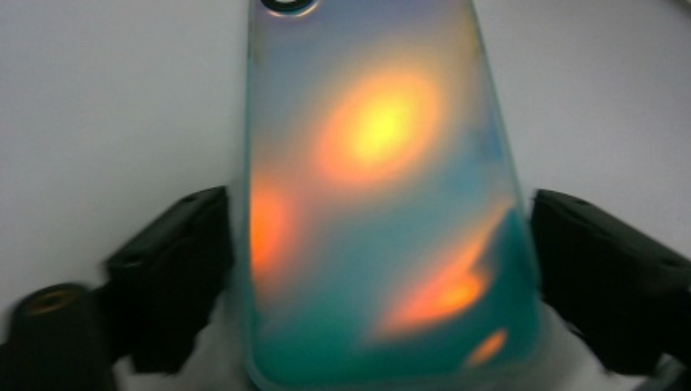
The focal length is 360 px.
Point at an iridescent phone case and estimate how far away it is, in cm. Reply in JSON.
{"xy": [387, 251], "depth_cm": 9.0}
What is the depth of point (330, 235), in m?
0.091
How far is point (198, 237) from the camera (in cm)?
7.3
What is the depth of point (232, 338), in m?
0.084
